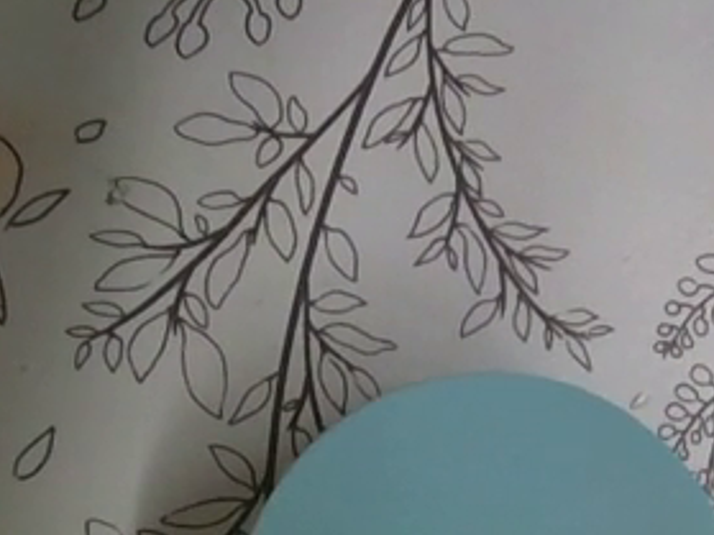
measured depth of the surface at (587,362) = 0.10 m.
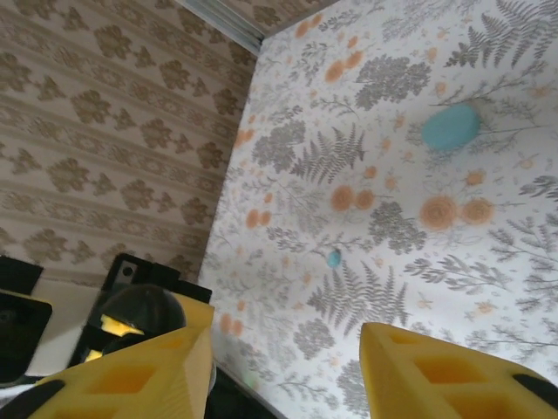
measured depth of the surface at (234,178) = 0.75 m.
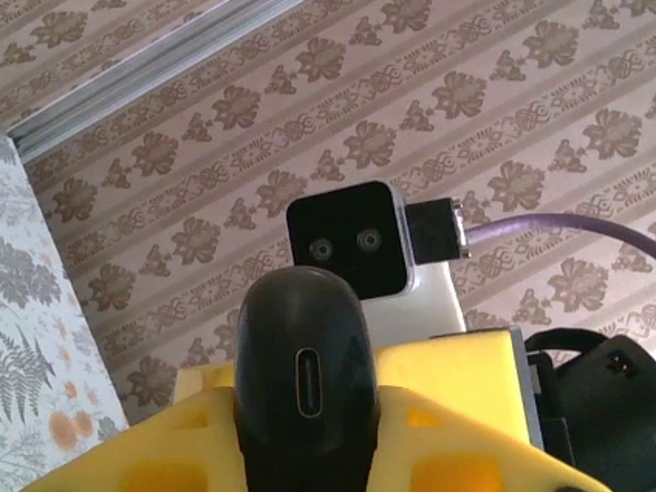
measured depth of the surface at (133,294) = 0.82 m.
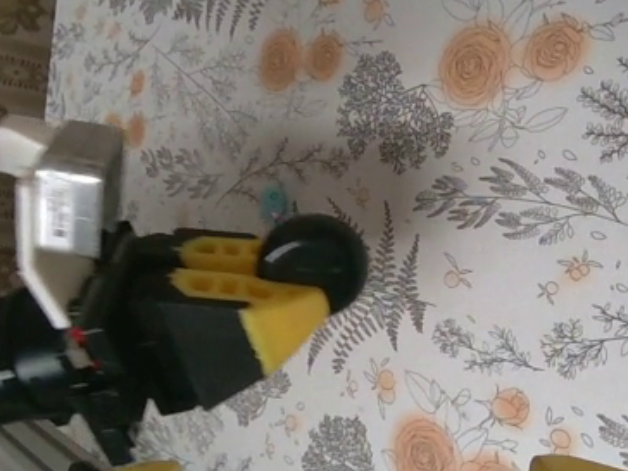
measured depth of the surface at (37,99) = 0.75 m.
